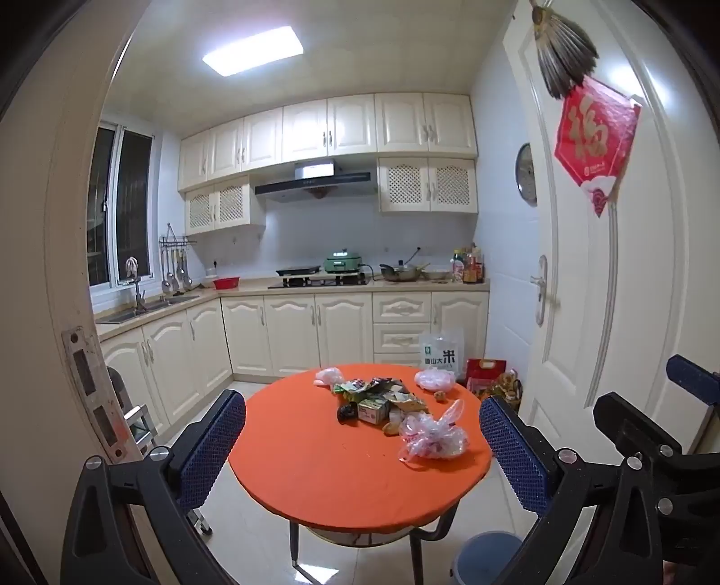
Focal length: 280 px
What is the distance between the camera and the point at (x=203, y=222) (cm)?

217.3 cm

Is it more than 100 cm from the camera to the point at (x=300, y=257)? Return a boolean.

true

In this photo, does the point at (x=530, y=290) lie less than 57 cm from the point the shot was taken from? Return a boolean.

false

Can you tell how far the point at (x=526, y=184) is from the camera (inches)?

40.4 in

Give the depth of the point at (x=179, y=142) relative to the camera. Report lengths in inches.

75.5 in

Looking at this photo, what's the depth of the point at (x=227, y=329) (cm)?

205.4 cm

